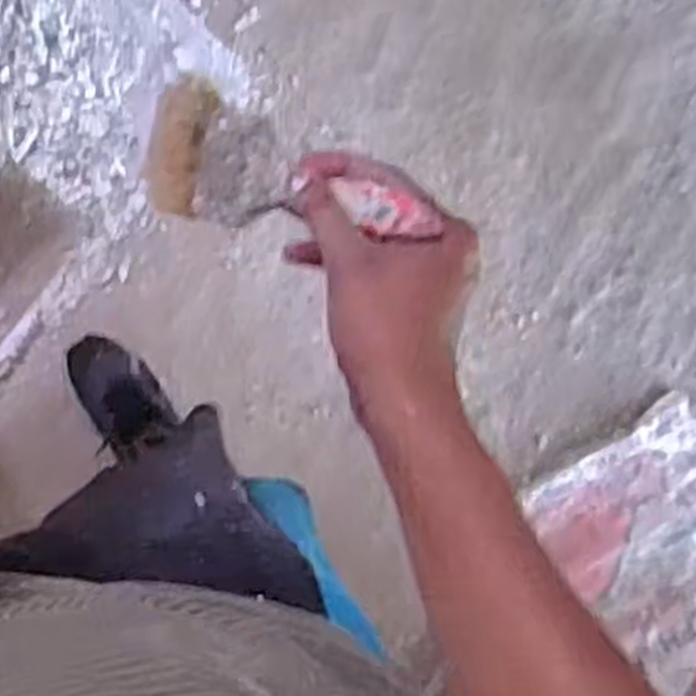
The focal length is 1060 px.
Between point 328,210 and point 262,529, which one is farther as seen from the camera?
point 262,529

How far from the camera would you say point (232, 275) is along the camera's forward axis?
1.430 m

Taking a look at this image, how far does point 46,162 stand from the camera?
54.87 inches

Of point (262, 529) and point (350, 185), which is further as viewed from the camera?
point (262, 529)

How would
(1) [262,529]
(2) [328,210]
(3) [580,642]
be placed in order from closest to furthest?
(3) [580,642] → (2) [328,210] → (1) [262,529]

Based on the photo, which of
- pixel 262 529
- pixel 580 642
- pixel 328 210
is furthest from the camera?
pixel 262 529

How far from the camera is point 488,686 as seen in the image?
0.467 metres

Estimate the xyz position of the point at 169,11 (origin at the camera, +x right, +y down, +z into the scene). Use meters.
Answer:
(-0.248, -0.468, 1.434)

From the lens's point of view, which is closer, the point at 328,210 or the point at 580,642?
the point at 580,642

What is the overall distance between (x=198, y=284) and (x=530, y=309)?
1.775 feet

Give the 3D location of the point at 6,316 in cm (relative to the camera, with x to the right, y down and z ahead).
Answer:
(-20.8, -1.9, 62.3)

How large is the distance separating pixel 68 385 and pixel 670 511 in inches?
37.84

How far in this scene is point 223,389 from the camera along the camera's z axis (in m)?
1.458

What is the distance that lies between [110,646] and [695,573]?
1.513 metres

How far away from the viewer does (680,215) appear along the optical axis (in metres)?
1.747

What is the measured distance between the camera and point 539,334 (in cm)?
168.4

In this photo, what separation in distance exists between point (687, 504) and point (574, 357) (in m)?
0.294

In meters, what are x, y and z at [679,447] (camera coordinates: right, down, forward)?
(0.504, 0.152, 1.748)

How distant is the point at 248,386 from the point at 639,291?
2.147 ft

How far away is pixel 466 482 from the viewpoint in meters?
0.483

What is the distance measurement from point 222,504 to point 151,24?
96.5 centimetres

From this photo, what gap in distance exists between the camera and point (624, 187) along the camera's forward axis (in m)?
1.720

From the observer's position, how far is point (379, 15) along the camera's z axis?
5.108 ft
